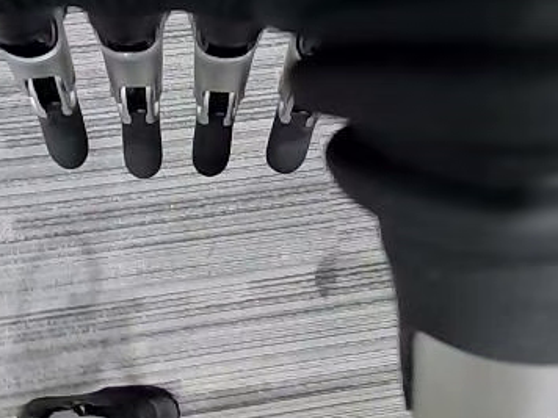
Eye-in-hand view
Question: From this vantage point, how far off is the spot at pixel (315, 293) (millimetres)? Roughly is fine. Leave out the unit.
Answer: 625

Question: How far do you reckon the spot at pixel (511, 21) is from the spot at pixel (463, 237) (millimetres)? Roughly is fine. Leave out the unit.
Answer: 26

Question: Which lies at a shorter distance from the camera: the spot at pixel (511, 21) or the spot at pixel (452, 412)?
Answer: spot at pixel (511, 21)

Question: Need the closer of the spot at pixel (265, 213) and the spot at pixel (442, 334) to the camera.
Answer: spot at pixel (442, 334)

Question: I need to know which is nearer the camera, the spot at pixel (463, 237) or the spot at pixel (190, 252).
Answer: spot at pixel (463, 237)

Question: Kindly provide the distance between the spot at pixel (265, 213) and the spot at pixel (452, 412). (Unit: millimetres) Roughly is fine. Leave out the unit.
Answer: 543

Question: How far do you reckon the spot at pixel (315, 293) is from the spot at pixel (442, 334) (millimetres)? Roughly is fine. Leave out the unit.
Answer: 549

